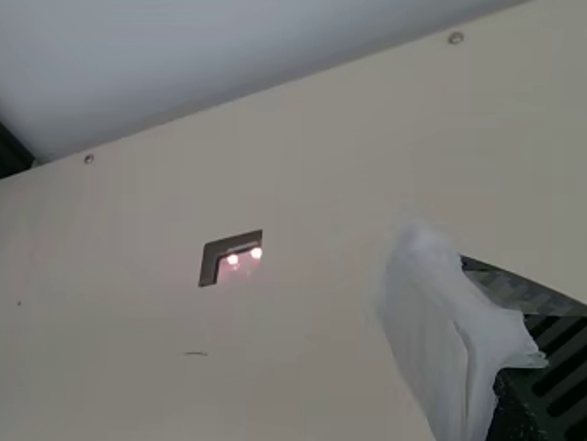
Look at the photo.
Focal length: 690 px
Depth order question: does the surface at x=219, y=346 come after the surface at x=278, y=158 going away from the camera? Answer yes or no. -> No.
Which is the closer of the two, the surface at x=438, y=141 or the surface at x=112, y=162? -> The surface at x=438, y=141.
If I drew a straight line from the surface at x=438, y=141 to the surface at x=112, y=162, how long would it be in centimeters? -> 39.0 centimeters.
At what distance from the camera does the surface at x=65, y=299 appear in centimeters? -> 68.8 centimeters.
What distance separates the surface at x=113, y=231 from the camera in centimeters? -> 72.1 centimeters.
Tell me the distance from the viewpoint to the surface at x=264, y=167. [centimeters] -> 68.1 centimeters.
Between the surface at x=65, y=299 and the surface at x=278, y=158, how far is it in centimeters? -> 26.4 centimeters.
